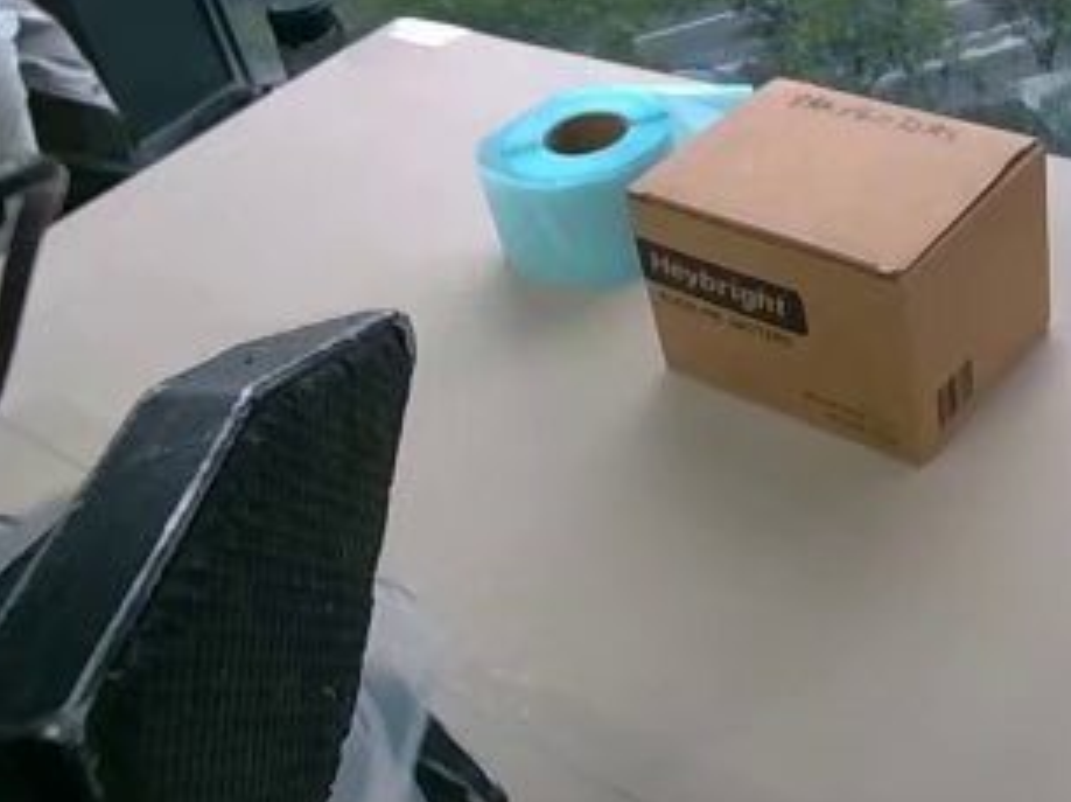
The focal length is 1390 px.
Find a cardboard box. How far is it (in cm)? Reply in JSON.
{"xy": [841, 250], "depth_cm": 46.6}
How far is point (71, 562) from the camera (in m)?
0.07
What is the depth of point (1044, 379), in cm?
52.2
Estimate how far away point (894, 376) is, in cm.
47.7
